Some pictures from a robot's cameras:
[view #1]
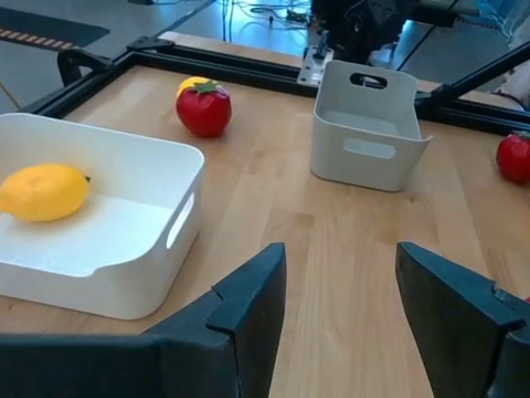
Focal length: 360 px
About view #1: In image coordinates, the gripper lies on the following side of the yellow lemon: right.
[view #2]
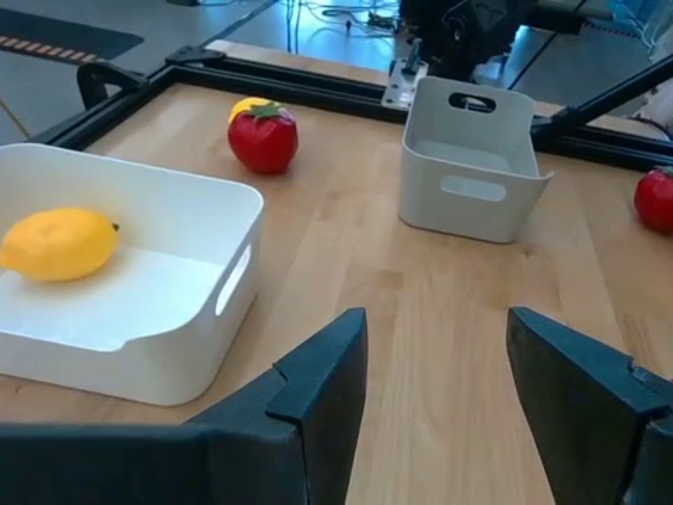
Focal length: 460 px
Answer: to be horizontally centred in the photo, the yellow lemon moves right.
